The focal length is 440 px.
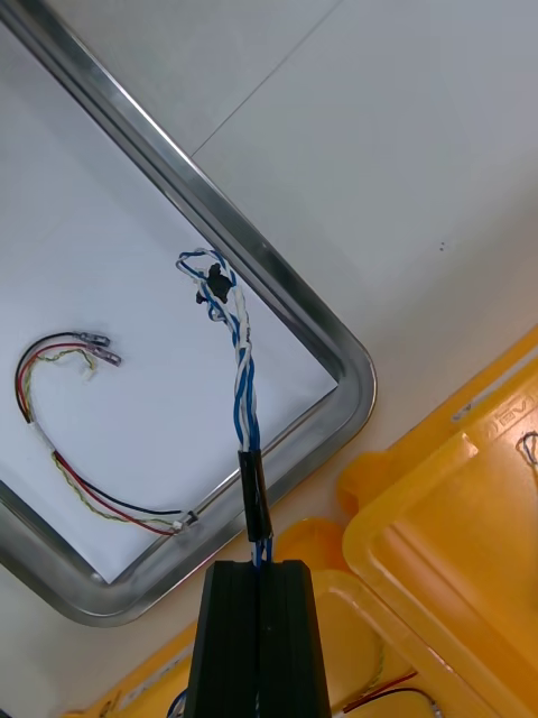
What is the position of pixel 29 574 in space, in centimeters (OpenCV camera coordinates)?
(-14.6, 13.8, 27.8)

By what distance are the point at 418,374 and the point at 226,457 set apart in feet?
0.44

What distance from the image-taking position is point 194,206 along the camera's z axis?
25.2 centimetres

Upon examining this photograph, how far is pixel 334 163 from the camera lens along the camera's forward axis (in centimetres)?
25.5

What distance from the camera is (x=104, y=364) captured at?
0.28 meters

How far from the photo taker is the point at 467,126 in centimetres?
25.1

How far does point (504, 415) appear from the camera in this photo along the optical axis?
0.22 metres

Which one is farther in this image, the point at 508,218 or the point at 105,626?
the point at 105,626

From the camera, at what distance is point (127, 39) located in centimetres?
24.2

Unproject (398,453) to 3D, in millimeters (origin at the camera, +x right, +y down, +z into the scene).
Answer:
(87, 60, 277)

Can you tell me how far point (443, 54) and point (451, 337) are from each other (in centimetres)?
16.0

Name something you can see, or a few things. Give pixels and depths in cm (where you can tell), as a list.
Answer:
- blue-white cable (240, 369)
- tray (279, 294): 25.8 cm

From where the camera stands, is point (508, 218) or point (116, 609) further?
point (116, 609)

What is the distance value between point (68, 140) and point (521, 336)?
0.30m

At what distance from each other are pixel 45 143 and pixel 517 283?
0.958ft

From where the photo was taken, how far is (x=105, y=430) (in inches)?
11.32

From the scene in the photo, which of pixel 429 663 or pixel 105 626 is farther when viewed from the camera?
pixel 105 626

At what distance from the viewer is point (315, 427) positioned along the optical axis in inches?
10.62
